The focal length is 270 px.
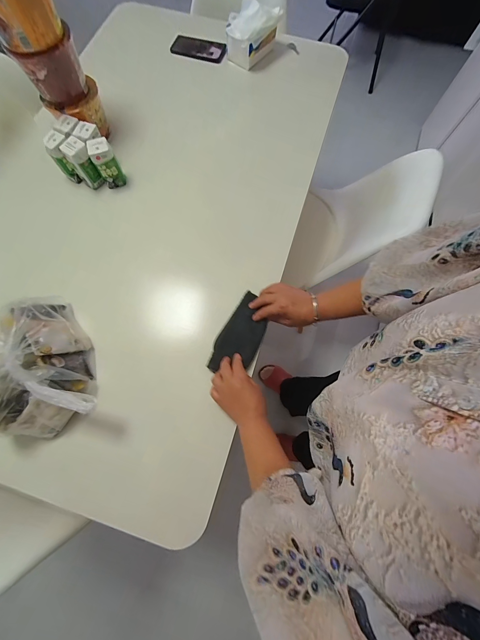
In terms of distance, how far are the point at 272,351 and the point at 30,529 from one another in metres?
1.268

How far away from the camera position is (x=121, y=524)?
0.483 m

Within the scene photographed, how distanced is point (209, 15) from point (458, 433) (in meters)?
1.340

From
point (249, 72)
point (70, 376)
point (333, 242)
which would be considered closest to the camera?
point (70, 376)

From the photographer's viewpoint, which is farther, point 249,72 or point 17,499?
point 249,72

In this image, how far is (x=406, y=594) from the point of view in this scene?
0.164 metres

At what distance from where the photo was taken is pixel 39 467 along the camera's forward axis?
50.7 cm

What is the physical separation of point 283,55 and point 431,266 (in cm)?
91.2

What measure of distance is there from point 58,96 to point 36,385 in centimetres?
64.7

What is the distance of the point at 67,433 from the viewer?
51.6 cm

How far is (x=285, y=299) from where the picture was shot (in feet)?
1.721

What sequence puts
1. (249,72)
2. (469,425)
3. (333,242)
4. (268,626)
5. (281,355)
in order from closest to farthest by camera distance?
(469,425) < (268,626) < (249,72) < (333,242) < (281,355)

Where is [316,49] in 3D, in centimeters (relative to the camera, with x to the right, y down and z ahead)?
(23.3, -83.0, 82.2)

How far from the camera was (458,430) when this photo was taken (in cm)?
19.0

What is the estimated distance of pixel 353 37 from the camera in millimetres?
1525

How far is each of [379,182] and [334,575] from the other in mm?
927

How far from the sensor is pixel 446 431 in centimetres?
19.7

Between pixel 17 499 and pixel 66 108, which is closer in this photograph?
pixel 17 499

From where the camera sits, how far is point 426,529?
170 millimetres

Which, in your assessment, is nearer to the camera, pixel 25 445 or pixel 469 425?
pixel 469 425

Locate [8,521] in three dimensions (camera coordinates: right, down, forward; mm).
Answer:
(-429, 373, 496)

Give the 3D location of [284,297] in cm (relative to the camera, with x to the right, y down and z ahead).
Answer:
(8.8, -4.3, 52.6)

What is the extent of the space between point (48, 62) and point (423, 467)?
2.874 feet
